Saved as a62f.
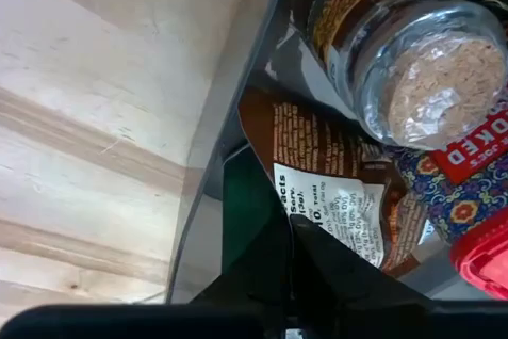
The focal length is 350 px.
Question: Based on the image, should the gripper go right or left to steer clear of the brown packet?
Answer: left

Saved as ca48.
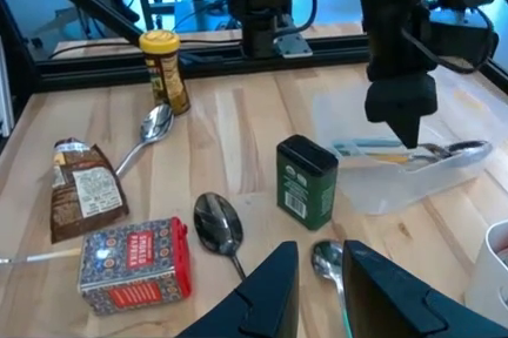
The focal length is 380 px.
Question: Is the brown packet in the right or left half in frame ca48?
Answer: left

